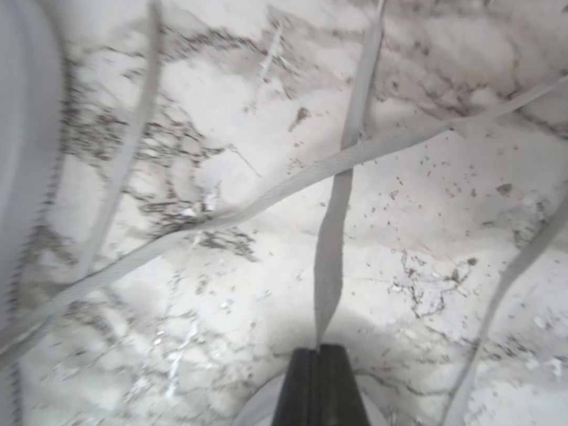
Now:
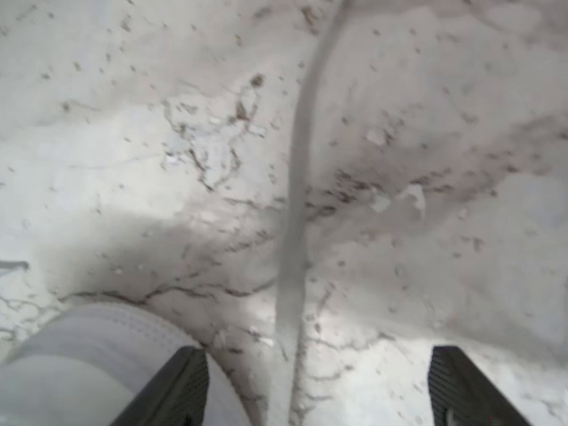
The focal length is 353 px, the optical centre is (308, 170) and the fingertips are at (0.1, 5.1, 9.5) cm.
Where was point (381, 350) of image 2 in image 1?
out of view
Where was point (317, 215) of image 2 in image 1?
[487, 358]
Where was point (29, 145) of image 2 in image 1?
[291, 243]
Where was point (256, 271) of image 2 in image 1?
[433, 380]
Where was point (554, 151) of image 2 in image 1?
out of view
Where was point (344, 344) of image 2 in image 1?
out of view
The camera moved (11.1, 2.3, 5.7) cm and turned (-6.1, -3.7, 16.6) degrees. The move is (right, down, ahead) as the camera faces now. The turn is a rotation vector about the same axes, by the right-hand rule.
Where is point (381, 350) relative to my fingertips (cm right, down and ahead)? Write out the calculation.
Match in image 1: out of view, so can't triangulate
Depth ≈ 11.2 cm
Right of the camera ≈ 2.3 cm
Down from the camera ≈ 5.4 cm
Offset = (right, down, depth) - fingertips = (2.3, 5.4, 11.2) - (0.1, 5.1, 9.5) = (2.2, 0.3, 1.7) cm
Between the fingers? maybe
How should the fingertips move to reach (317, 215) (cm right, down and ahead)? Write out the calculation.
Match in image 1: (487, 358)
Lens distortion: small
Corrected for the turn = (487, 358) rotated by (6.1, 3.7, -16.6) degrees = (550, 258)
Shift in x = 550 - 317 = 233 px
Pixels from centre = 550 - 308 = 242 px
Depth = (focal length * move right - pixels from centre * move ahead) / shift = (353 * 11.1 - 242 * 5.7) / 233 = (3918.3 - 1379.4) / 233 = 2538.9 / 233 = 10.9 cm
Right of the camera = (x - centre x) * depth / focal length = (317 - 308) * 10.9 / 353 = 0.3 cm
Down from the camera = (y - centre y) * depth / focal length = (215 - 170) * 10.9 / 353 = 1.4 cm
Offset = (right, down, depth) - fingertips = (0.3, 1.4, 10.9) - (0.1, 5.1, 9.5) = (0.2, -3.7, 1.4) cm
Between the fingers? no
